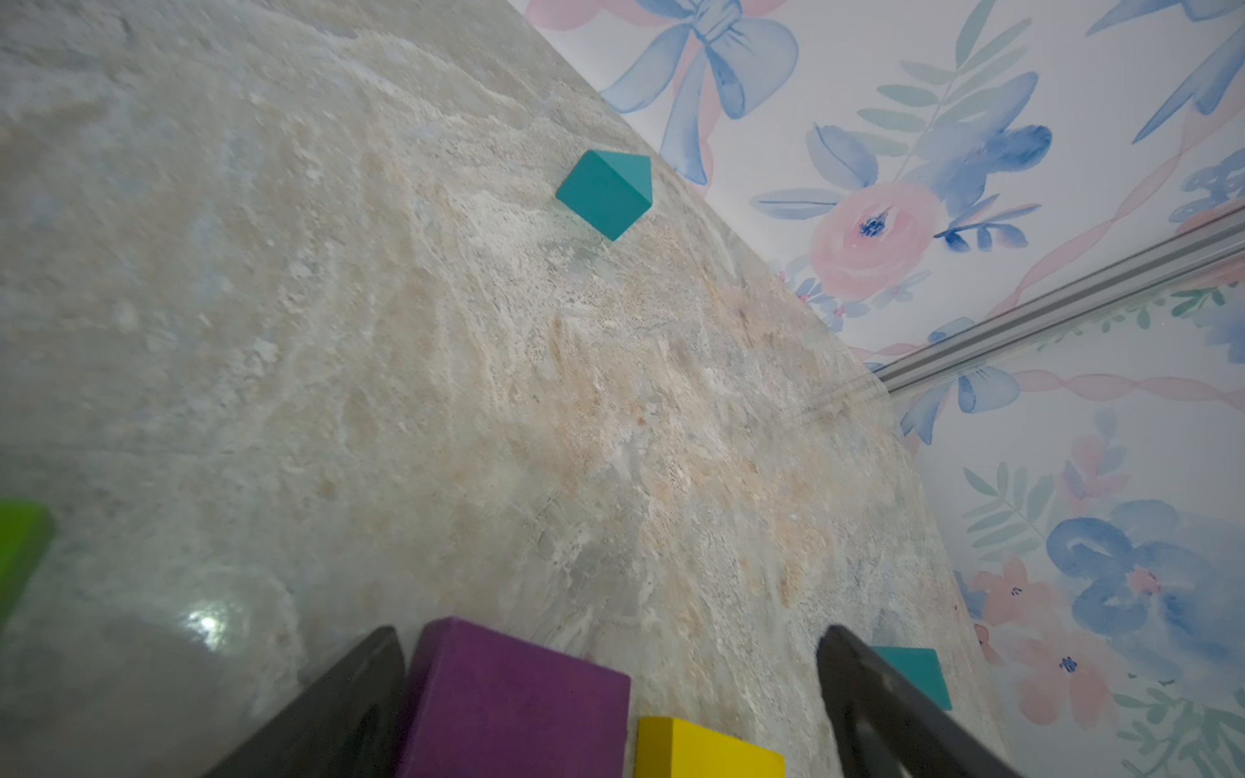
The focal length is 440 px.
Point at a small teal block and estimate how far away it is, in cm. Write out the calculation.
Position in the image: (607, 187)
Opposite edges: (580, 160), (645, 211)
Apparent size = √((645 − 580)² + (211 − 160)²) = 83 px
Physical size ≈ 4.1 cm
Distance = focal length × physical size ÷ apparent size = 440 × 4.1 ÷ 83 = 21.7 cm
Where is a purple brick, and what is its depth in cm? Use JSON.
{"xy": [521, 711], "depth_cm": 10.5}
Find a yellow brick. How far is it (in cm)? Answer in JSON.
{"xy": [681, 749], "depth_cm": 13.0}
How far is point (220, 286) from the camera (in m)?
0.11
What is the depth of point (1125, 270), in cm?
46.9
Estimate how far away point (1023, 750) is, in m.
0.42
